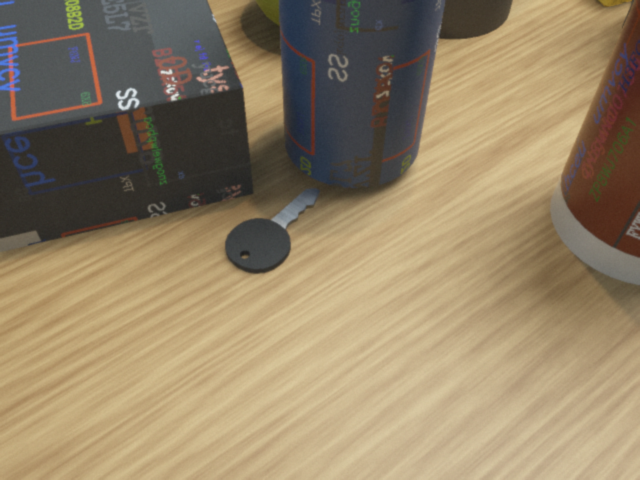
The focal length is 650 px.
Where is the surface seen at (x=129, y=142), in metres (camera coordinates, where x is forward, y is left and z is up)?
(0.236, 0.069, 0.036)

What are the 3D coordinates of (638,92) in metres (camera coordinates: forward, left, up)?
(0.204, -0.100, 0.046)

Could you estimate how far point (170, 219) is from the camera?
0.269 metres

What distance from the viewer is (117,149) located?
23.7 centimetres

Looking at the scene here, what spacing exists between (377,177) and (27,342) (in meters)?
0.148

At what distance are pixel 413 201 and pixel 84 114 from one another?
0.135 metres

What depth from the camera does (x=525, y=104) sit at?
1.047 feet

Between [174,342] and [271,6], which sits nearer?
[174,342]

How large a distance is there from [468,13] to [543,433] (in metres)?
0.224

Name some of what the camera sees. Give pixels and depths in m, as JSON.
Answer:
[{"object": "key", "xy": [266, 237], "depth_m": 0.259}]

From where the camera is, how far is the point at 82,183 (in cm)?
24.3

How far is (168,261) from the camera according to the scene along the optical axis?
0.836 ft

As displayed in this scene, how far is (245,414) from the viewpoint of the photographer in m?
0.215

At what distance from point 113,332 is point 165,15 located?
0.128m

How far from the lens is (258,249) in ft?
0.837

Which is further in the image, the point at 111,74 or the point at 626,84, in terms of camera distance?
the point at 111,74

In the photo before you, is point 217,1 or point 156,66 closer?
point 156,66

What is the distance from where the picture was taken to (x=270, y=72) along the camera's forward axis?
0.333 metres
